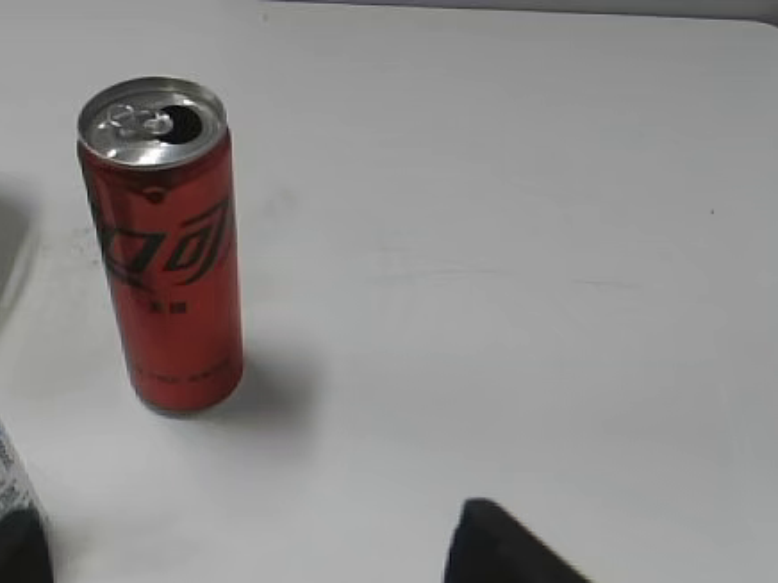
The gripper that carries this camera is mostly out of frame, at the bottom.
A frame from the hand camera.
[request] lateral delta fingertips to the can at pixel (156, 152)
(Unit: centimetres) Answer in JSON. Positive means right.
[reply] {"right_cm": -2.8}
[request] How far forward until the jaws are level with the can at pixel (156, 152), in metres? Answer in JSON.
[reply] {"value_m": 0.202}
